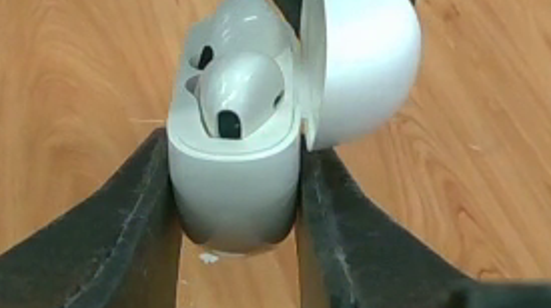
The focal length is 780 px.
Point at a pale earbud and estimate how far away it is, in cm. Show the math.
Position in the image: (243, 85)
Opposite edges: (197, 95), (283, 95)
Size in the image = 283 − 197 = 86 px
Real size ≈ 1.3 cm
Depth = focal length × real size ÷ size in the image = 780 × 1.3 ÷ 86 = 11.8 cm
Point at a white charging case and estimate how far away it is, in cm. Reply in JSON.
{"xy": [349, 65], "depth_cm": 11.1}
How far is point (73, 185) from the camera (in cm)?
39.0
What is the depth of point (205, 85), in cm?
12.0
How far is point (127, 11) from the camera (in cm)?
51.1
